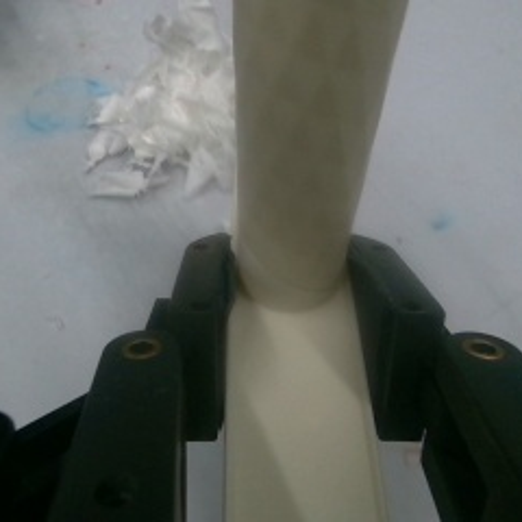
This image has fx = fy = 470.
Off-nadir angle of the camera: 30°
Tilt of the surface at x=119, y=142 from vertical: 77°
